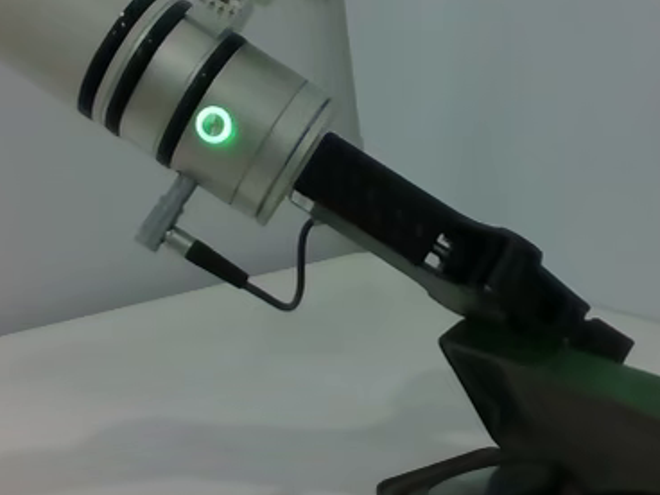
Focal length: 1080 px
the lid at <651, 422> / the point at <483, 128> distance:
469 mm
closer: the point at <266, 268> or the lid at <651, 422>:
The lid at <651, 422>
sensor-to-point at <106, 31> distance:
396 mm
the point at <79, 24> camera range:
395 mm
